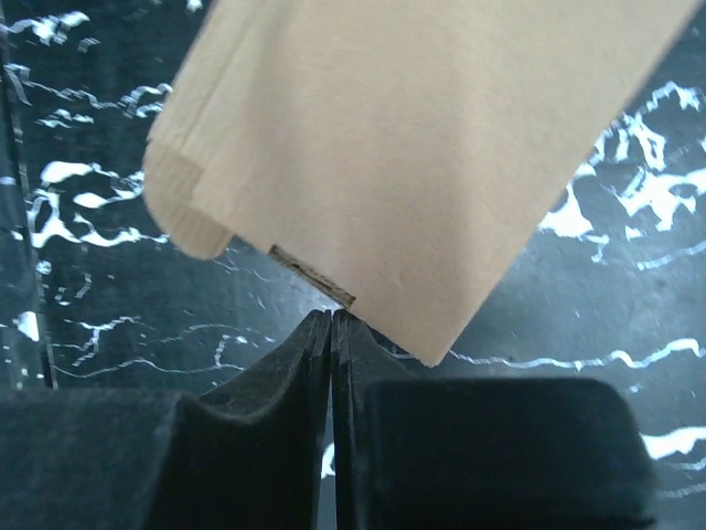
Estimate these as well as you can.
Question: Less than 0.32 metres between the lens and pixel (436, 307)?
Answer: Yep.

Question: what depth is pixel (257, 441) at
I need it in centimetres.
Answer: Roughly 5.3 centimetres from the viewpoint.

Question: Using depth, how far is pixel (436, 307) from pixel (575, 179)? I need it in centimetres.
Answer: I'd say 8.0 centimetres.

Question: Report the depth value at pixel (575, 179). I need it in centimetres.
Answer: It's about 16.4 centimetres away.

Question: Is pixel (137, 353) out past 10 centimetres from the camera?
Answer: Yep.

